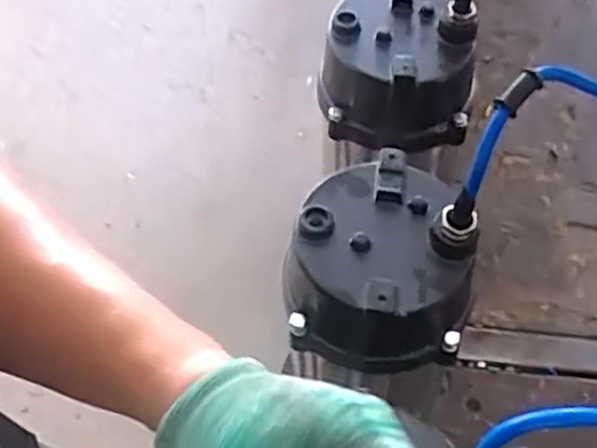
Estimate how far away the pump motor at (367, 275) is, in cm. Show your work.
Edges: (385, 148), (384, 373)
Actual size ≈ 14.0 cm
Apparent size = √((385 - 384)² + (373 - 148)²) = 225 px
Focal length ≈ 760 px
Distance = focal length · actual size / apparent size = 760 · 14.0 / 225 = 47.3 cm
